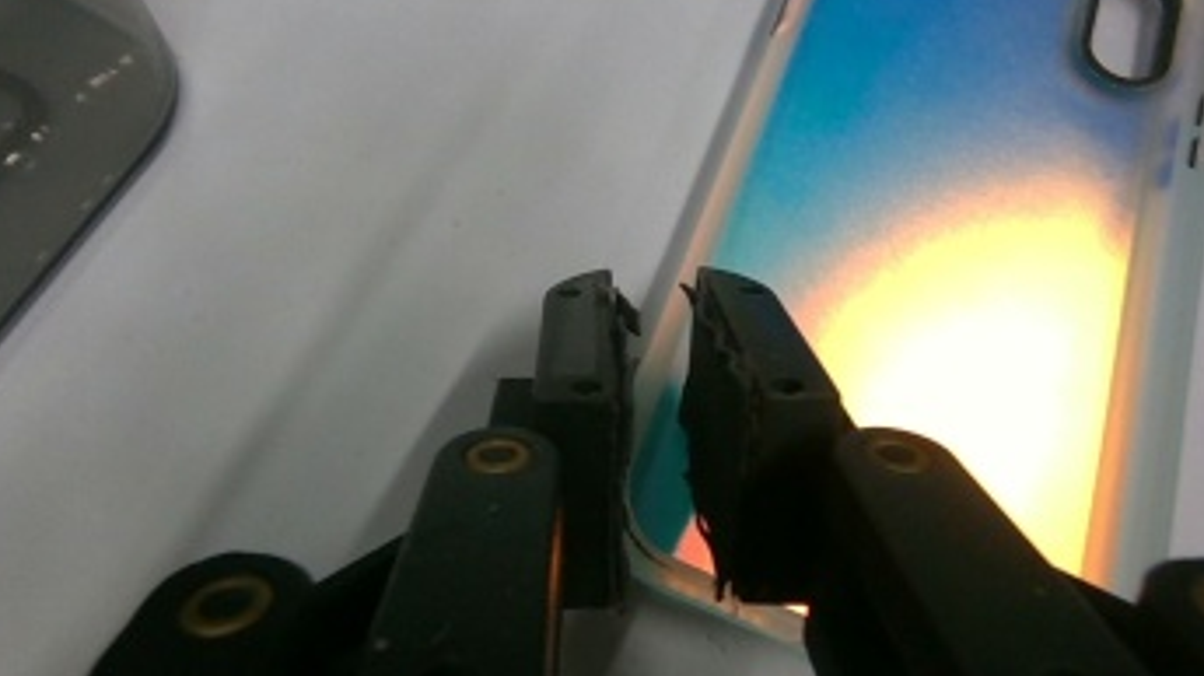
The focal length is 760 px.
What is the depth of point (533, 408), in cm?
7.5
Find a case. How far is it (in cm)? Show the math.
Location: (960, 197)
Opposite edges: (712, 189), (1202, 252)
Size in the image = √((1202 − 712)² + (252 − 189)²) = 494 px
Physical size ≈ 8.6 cm
Depth = focal length × physical size / size in the image = 760 × 8.6 / 494 = 13.2 cm
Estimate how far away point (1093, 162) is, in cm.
13.5
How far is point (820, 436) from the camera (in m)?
0.071
